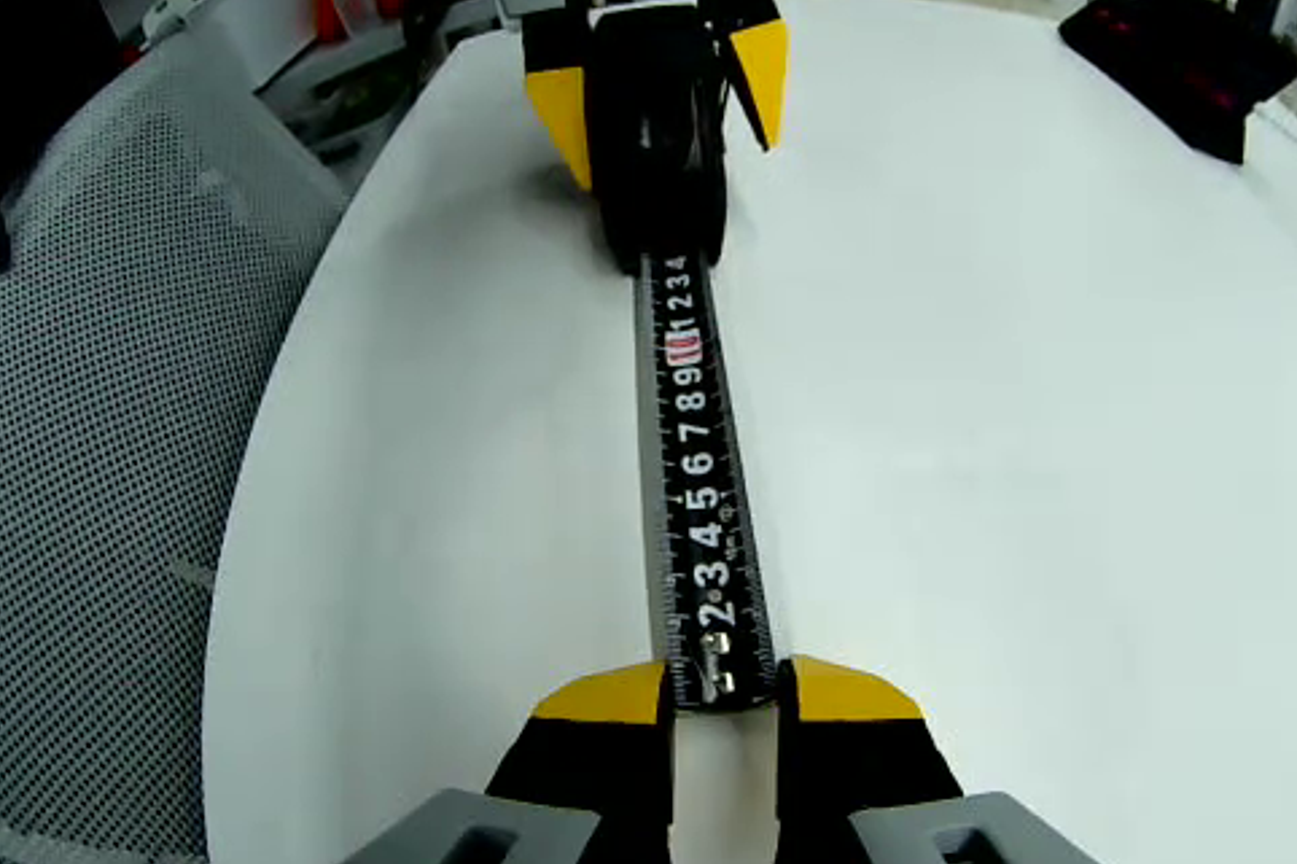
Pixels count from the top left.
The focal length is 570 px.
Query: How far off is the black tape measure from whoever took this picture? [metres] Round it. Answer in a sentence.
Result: I'd estimate 0.15 m.
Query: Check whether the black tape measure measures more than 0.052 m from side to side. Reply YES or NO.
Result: NO
